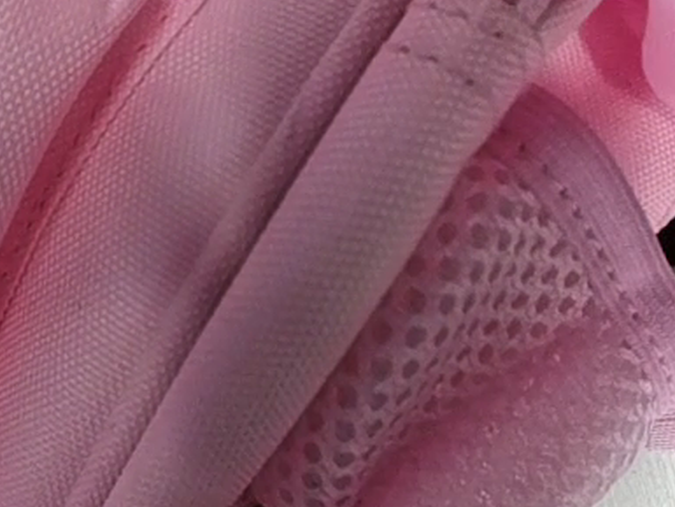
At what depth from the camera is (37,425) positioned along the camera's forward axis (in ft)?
0.222

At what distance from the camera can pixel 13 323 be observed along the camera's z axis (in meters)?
0.071

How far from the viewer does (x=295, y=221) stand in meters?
0.060

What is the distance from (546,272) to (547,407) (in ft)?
0.050

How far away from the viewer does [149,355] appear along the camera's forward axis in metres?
0.065

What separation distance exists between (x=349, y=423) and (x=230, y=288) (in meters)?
0.019

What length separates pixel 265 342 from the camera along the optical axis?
61mm

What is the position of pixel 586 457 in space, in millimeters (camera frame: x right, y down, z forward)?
(29, 23, 62)

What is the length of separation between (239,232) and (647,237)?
0.047 m

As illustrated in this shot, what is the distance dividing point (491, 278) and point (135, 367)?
4.1 cm

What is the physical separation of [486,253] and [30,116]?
2.34 inches

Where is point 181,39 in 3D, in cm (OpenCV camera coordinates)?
(-2.0, -2.7, 7.1)

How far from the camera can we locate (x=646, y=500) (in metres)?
0.165

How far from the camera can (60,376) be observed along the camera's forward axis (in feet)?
0.222

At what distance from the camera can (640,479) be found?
0.167m

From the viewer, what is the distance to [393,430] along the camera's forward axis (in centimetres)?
6.3

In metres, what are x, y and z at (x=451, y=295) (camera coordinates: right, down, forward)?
(0.012, 0.004, 0.063)
